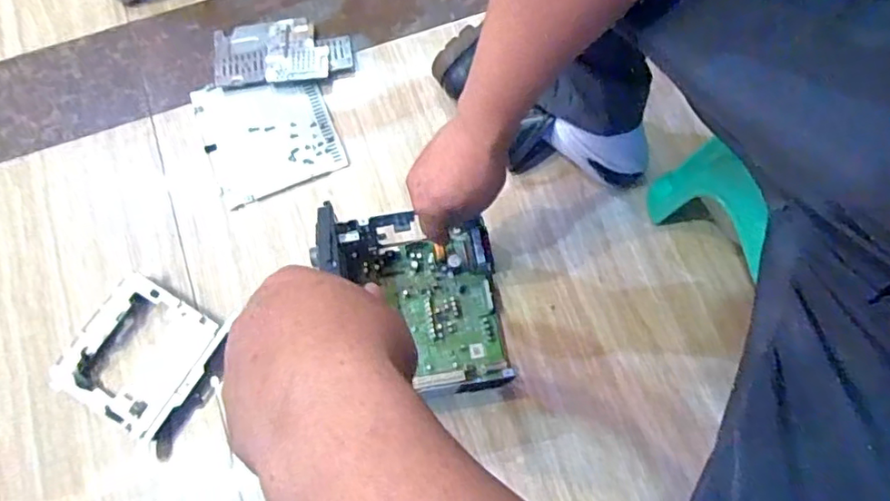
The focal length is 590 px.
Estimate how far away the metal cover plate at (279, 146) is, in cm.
75.4
